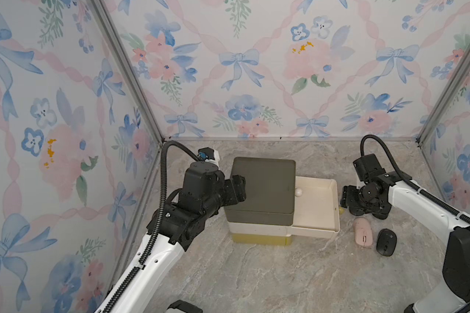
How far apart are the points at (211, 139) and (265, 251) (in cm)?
58.3
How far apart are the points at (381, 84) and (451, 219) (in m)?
0.702
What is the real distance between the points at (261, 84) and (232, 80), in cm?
11.5
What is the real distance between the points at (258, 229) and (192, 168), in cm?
38.4
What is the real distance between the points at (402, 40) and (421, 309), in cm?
82.5
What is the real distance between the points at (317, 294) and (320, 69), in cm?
77.7
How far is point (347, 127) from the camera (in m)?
1.241
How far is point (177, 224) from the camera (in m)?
0.491
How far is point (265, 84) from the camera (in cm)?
106.7
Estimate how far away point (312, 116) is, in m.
1.190
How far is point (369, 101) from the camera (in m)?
1.129
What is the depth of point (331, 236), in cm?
84.5
